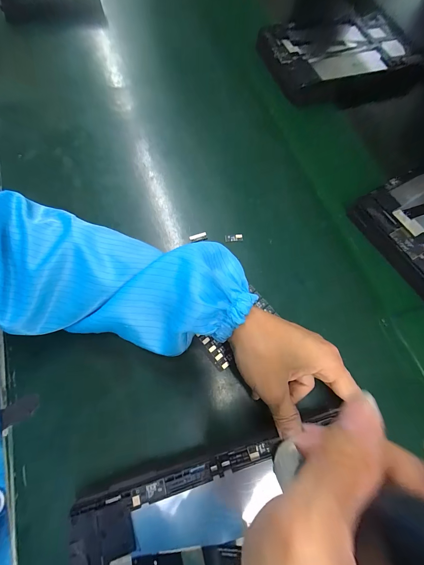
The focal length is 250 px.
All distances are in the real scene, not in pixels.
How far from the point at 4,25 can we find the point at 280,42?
17.74 inches

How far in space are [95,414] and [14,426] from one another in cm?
6.8

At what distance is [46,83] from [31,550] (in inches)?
26.43

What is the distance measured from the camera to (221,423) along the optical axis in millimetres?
233

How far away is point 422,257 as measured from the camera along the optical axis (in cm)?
27.4

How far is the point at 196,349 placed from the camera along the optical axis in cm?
25.0

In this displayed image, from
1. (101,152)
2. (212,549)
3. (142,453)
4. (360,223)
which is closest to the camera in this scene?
(212,549)

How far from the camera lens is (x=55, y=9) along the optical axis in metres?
0.39

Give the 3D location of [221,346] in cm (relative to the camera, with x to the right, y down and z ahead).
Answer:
(1.0, 6.3, 25.0)

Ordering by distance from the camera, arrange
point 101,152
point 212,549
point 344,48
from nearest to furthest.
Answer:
point 212,549
point 101,152
point 344,48

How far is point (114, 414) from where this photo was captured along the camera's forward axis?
23.4 cm

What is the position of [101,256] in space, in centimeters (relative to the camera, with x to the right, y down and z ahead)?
(-8.9, -2.1, 20.2)

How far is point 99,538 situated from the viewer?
179mm

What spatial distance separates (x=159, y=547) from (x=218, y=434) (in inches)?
3.30

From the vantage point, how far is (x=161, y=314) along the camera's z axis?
19.8 cm

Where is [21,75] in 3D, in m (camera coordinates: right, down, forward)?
(-0.356, -0.386, 0.472)

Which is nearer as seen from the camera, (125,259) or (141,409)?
(125,259)

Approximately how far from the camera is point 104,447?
223mm

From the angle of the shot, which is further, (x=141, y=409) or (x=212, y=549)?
(x=141, y=409)

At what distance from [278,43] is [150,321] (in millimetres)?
471

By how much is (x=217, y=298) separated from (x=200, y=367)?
0.311ft

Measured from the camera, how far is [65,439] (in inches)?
8.83

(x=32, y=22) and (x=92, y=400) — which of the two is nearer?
(x=92, y=400)
